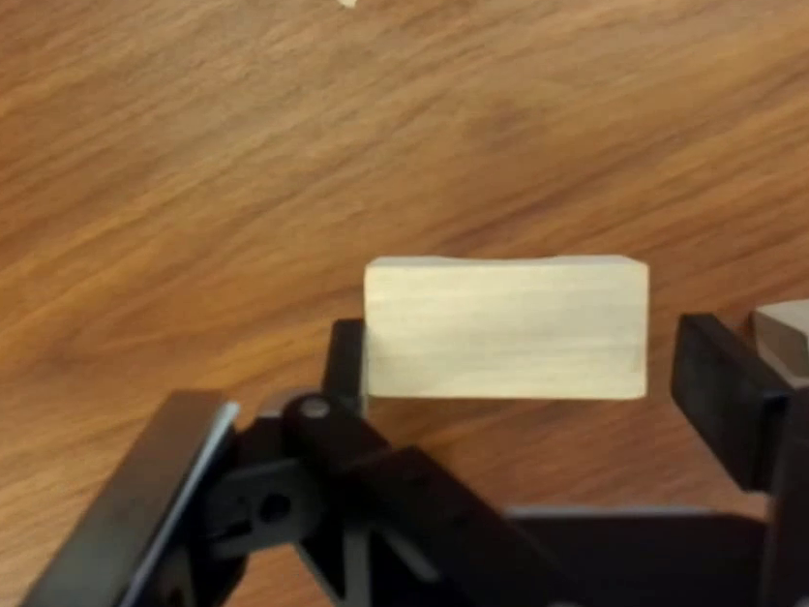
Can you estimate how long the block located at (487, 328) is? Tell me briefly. It's about 58 mm long.
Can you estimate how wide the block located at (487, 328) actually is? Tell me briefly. I'd estimate 29 mm.
